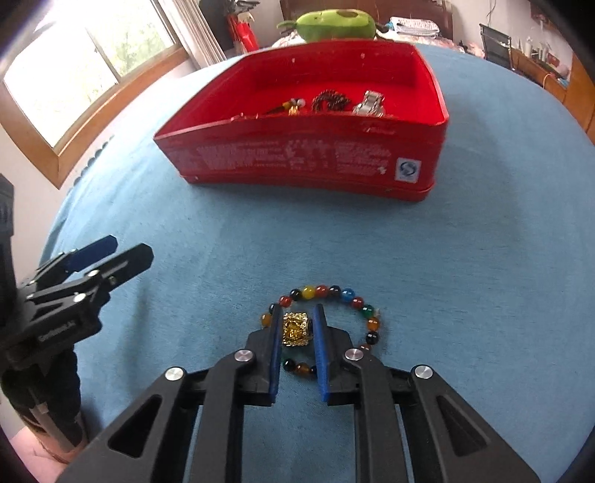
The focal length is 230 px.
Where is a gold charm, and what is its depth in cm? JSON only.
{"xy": [296, 334], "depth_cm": 12.6}
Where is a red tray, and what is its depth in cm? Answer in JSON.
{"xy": [389, 155], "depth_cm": 12.3}
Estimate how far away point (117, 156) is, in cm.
37.8
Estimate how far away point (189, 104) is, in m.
0.20
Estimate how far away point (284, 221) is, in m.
0.17
